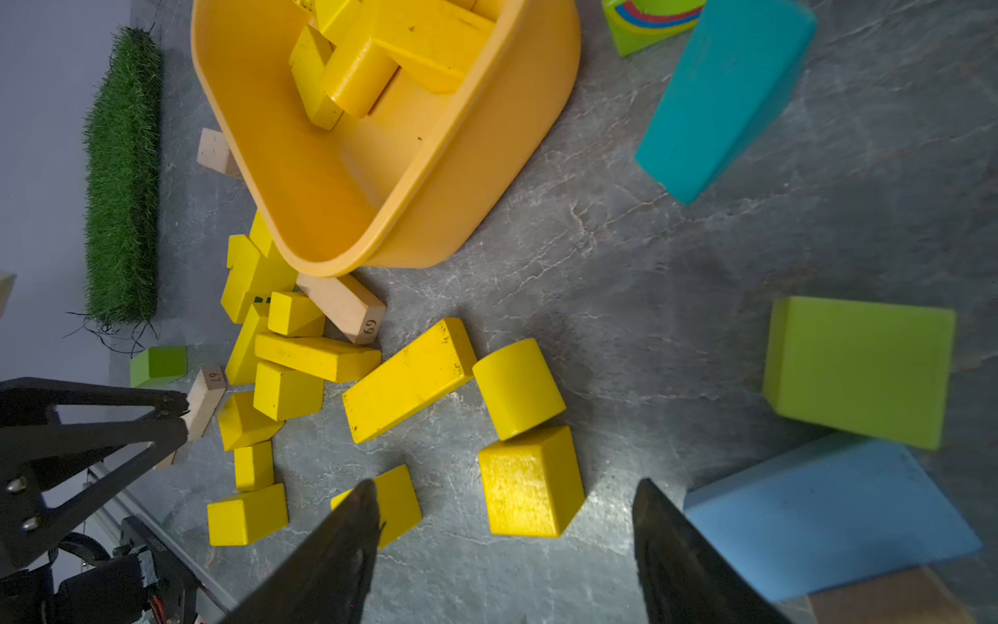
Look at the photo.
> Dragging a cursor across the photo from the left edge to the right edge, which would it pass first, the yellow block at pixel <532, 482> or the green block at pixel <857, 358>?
The yellow block.
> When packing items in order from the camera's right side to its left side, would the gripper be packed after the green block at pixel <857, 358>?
Yes.
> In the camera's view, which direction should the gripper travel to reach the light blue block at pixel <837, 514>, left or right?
Right.
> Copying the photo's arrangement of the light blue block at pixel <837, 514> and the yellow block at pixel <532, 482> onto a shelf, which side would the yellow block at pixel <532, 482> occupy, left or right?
Left.
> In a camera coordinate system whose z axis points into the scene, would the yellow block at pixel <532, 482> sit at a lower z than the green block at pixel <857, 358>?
No.
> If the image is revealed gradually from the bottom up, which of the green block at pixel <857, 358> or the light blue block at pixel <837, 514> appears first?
The light blue block.
